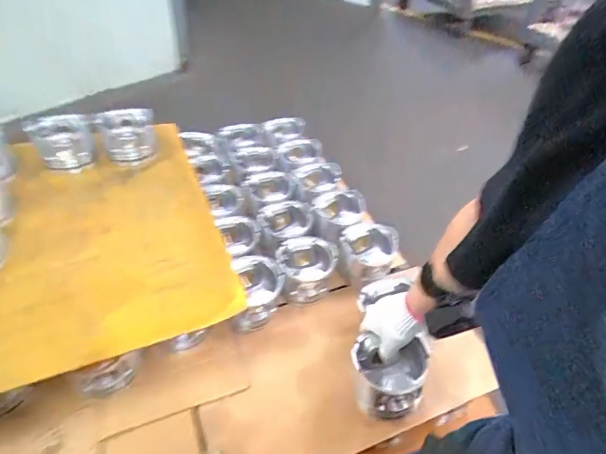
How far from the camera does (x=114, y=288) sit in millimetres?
669

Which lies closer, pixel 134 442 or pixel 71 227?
pixel 134 442

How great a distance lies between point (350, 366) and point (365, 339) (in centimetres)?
10.7

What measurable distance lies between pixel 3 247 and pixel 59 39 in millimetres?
612

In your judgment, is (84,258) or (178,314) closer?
(178,314)

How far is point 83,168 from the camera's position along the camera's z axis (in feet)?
2.85

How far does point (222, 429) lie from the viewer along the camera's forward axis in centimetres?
62.6

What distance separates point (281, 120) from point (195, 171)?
12.99 inches

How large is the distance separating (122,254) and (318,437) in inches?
18.18

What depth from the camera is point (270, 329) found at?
29.70 inches

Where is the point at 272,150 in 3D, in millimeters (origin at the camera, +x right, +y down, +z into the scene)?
(-81, -202, 1066)

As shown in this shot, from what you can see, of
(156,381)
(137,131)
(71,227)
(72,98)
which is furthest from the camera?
(72,98)

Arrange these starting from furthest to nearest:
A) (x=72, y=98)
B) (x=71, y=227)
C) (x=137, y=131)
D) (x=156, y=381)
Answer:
(x=72, y=98)
(x=137, y=131)
(x=71, y=227)
(x=156, y=381)

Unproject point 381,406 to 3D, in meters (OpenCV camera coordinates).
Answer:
(0.116, 0.263, 0.597)

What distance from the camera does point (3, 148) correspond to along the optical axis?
79.5 cm

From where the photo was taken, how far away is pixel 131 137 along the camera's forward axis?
0.88 metres

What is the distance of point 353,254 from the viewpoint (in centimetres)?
82.4

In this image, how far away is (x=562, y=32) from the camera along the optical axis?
2.18 metres

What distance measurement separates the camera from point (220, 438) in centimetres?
61.7

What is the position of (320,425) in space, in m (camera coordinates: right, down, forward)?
(0.028, 0.318, 0.650)

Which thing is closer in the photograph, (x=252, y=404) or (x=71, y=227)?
(x=252, y=404)

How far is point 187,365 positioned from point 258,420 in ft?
0.49

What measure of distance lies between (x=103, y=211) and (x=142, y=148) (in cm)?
18.4
